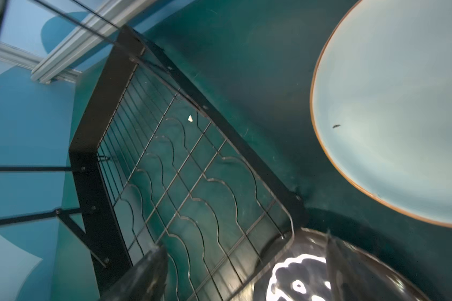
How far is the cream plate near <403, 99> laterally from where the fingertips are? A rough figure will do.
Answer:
Right 6 in
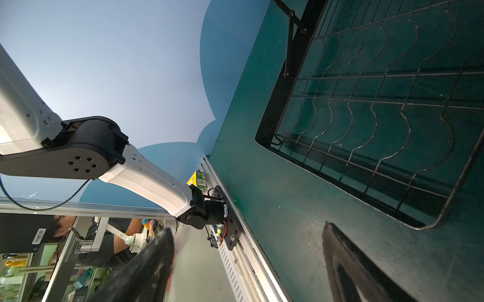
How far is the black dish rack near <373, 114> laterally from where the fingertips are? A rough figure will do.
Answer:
Right 8 in
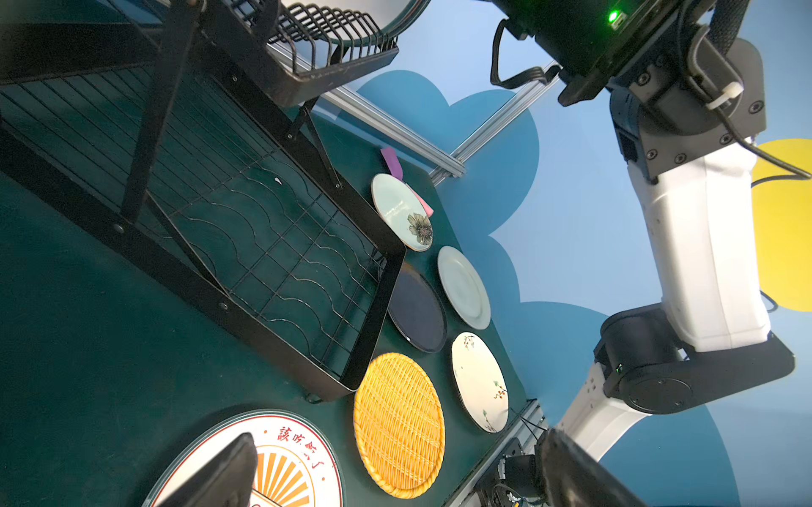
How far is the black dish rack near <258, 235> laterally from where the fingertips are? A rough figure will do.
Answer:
Left 7 in
